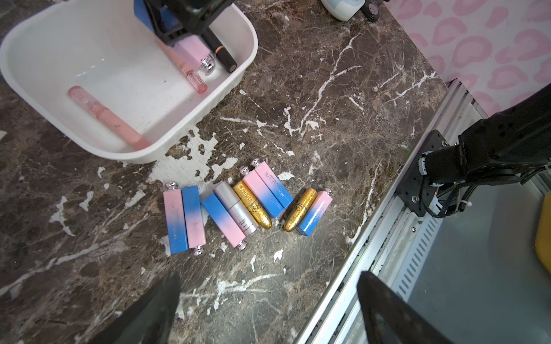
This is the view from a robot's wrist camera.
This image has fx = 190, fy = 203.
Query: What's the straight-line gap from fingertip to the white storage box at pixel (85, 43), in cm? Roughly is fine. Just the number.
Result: 32
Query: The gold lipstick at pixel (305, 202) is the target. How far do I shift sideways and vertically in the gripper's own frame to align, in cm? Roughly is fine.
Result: 5 to the right, 8 down
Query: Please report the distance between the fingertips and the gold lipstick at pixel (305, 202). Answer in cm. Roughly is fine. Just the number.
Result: 20
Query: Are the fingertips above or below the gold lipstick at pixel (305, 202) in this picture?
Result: below
